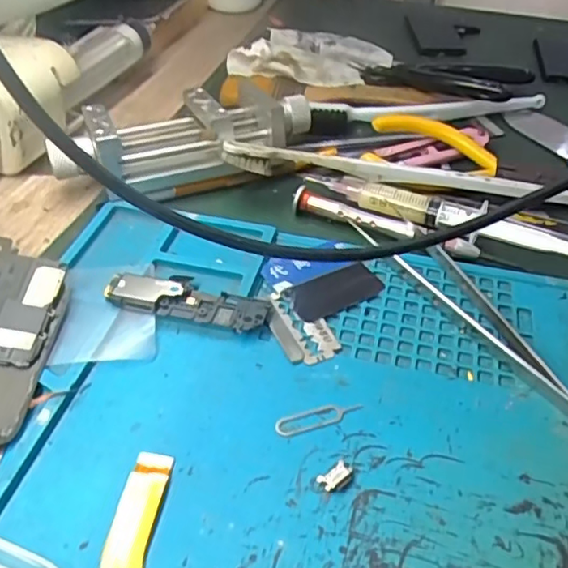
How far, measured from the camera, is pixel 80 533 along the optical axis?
18.2 centimetres

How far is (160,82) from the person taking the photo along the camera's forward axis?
425 mm

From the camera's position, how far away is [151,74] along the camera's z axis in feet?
1.408

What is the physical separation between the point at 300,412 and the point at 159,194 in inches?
5.93

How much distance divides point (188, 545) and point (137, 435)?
0.044 metres

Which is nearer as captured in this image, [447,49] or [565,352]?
[565,352]

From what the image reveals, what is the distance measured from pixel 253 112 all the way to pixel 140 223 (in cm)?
10.1

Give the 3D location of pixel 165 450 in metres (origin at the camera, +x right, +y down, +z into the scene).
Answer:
(-0.041, 0.057, 0.203)

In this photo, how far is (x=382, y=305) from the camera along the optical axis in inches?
10.08

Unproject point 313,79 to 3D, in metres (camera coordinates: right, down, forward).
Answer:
(0.020, -0.139, 0.410)

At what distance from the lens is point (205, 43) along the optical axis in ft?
1.569

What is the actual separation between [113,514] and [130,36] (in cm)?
31.7

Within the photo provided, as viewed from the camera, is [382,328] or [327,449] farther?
[382,328]

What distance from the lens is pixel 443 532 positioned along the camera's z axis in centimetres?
18.3

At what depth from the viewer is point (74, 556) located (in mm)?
176

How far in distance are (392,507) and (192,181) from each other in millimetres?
195

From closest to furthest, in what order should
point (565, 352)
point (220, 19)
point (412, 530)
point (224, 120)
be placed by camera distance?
point (412, 530)
point (565, 352)
point (224, 120)
point (220, 19)

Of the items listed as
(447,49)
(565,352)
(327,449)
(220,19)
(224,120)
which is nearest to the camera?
(327,449)

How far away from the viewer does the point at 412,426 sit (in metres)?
0.211

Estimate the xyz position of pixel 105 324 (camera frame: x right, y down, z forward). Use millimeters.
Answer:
(-72, 16, 241)

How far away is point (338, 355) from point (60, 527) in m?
0.115

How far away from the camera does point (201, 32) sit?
0.497 m
